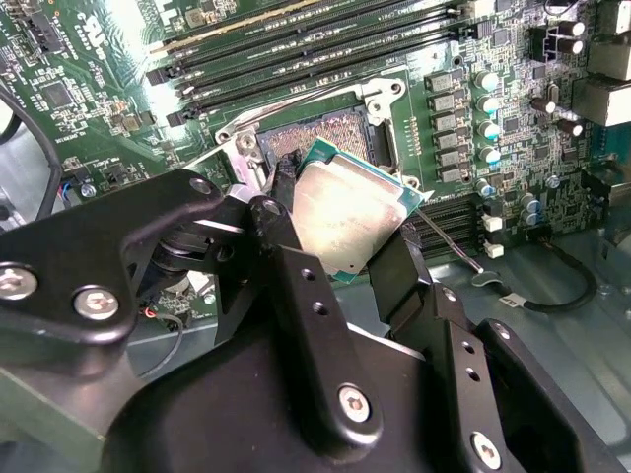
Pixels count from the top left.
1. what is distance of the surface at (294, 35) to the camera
About 18.4 cm
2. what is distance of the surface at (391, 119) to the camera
About 20.7 cm
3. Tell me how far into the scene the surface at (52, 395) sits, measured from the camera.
About 5.7 cm
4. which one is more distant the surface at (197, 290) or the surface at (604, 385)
The surface at (197, 290)
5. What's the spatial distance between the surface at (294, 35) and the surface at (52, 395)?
About 17.6 cm
